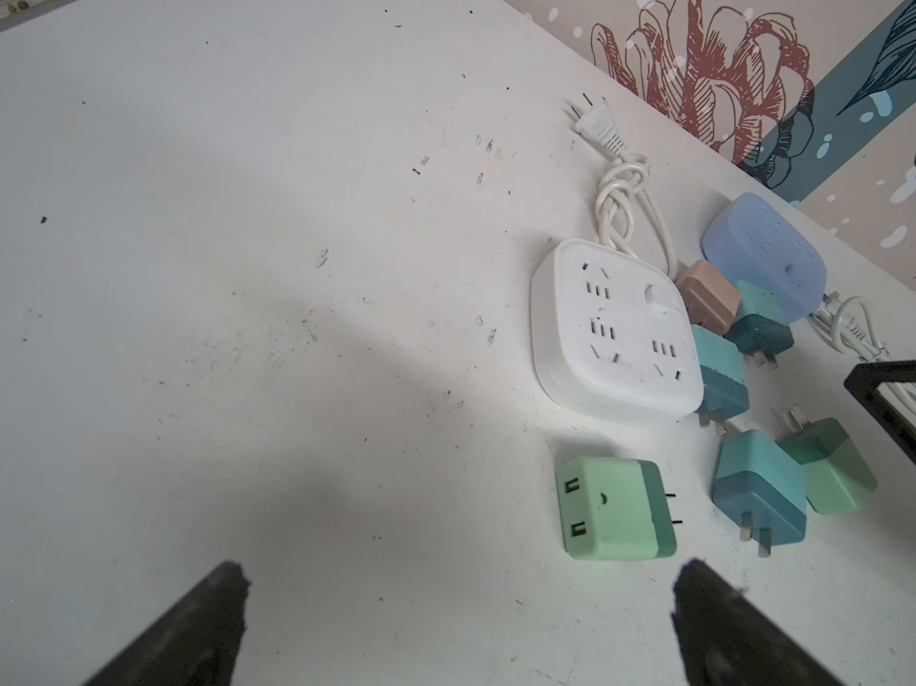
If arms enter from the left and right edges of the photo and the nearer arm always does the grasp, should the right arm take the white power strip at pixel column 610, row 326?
yes

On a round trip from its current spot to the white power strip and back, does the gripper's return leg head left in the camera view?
yes

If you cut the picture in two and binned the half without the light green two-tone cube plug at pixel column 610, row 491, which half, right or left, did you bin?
left

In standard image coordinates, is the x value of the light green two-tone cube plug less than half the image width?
no

